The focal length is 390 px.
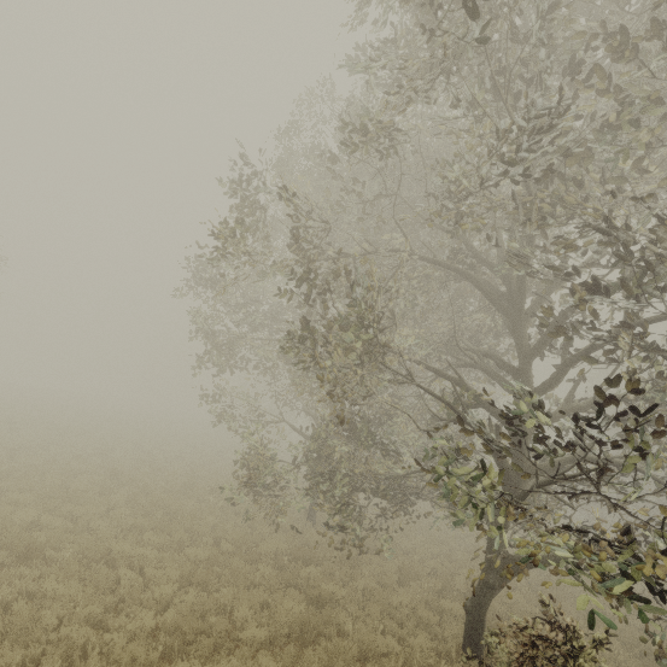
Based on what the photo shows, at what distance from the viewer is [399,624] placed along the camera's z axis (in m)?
9.37

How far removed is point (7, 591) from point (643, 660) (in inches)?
583

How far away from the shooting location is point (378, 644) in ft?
26.2

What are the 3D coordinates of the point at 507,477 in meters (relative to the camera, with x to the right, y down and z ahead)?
(3.68, 3.08, 8.24)

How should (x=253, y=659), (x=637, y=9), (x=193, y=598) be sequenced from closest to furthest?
(x=253, y=659) → (x=193, y=598) → (x=637, y=9)

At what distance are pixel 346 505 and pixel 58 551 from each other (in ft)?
24.4

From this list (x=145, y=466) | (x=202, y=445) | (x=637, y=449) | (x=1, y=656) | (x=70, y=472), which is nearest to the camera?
(x=637, y=449)

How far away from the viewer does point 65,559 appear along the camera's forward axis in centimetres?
842

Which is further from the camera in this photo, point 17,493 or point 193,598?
point 17,493

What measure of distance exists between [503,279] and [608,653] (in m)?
10.2

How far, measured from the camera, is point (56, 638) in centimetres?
580

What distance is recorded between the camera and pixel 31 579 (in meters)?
7.41

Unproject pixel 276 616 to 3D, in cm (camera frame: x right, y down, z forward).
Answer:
(-120, 594, 773)

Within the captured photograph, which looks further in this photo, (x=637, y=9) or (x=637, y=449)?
(x=637, y=9)

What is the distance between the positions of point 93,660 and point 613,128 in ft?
36.0

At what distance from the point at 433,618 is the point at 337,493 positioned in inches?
147

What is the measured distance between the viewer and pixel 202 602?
7906mm

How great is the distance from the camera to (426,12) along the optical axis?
702cm

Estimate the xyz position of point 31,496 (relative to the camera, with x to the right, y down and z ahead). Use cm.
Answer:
(-964, 522, 1168)

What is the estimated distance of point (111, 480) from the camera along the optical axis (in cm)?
1601

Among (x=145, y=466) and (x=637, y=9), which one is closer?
(x=637, y=9)
